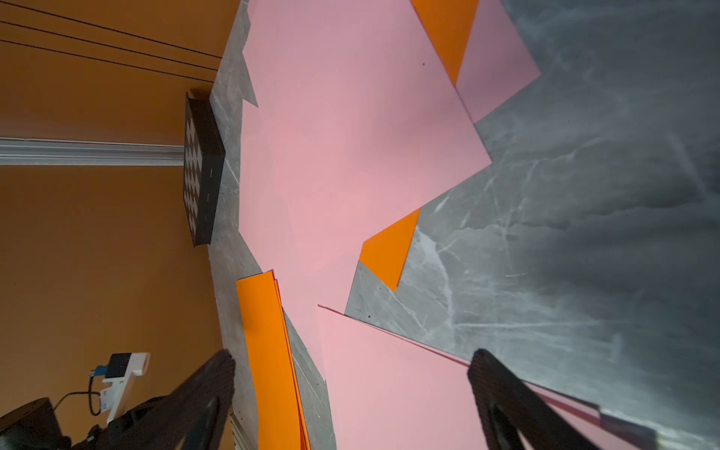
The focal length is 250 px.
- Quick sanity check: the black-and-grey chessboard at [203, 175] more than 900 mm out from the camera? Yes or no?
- No.
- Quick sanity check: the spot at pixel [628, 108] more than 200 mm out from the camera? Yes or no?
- No.
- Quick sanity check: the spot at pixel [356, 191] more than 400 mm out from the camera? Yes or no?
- No.
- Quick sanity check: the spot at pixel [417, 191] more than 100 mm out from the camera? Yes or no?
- Yes.
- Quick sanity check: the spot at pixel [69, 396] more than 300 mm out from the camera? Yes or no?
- Yes.
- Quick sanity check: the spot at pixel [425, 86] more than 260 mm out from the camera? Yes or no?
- No.
